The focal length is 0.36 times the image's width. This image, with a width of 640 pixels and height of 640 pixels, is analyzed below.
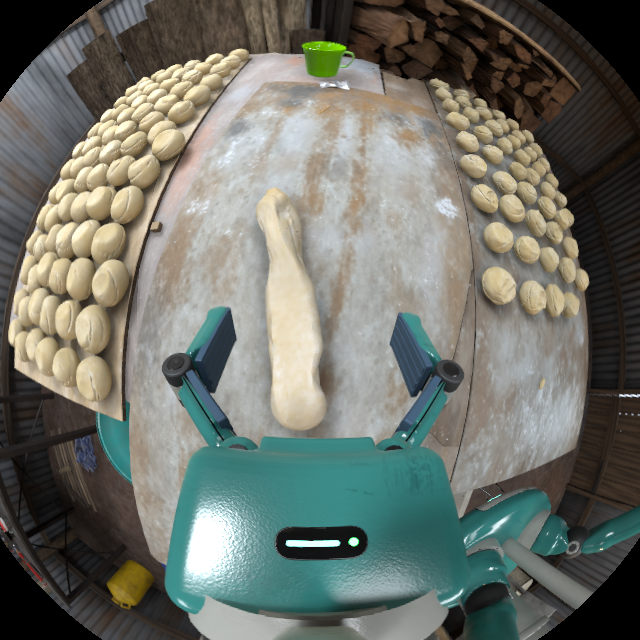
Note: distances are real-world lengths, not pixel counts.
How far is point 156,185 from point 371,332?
0.41m

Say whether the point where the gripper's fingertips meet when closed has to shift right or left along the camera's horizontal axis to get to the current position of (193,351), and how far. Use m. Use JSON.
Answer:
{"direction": "left", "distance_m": 0.054}

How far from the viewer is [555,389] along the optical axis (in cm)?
26.5

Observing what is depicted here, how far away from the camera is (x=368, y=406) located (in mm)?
247

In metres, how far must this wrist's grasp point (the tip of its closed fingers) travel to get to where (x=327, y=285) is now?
0.14

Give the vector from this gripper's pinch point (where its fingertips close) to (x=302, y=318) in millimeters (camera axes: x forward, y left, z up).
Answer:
(84, 13, 5)

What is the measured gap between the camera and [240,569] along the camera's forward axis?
2.5cm

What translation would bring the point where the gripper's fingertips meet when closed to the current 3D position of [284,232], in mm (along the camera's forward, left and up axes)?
(91, 33, 93)

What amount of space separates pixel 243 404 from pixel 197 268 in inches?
6.86

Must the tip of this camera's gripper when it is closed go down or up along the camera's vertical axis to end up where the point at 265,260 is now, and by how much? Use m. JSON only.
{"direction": "up", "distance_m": 0.074}

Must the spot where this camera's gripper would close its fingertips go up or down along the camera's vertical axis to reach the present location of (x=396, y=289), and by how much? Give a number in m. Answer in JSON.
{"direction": "up", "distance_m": 0.040}

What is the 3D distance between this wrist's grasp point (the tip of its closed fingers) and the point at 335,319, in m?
0.13

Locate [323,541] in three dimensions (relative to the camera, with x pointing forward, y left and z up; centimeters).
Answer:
(3.2, -0.1, -4.5)

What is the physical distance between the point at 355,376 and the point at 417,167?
344mm

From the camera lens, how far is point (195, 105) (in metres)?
0.31

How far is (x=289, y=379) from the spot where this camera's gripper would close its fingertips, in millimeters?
94

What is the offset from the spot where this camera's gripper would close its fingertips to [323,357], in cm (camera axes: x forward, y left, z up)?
(11.7, -0.7, -3.8)

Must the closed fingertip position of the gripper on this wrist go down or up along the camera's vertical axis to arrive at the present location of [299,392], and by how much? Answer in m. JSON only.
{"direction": "down", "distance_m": 0.063}

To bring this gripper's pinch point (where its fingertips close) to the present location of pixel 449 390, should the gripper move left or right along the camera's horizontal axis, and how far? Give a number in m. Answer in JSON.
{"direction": "right", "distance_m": 0.061}

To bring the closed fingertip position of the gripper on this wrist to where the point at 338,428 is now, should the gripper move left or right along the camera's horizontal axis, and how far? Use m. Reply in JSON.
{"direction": "right", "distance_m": 0.024}
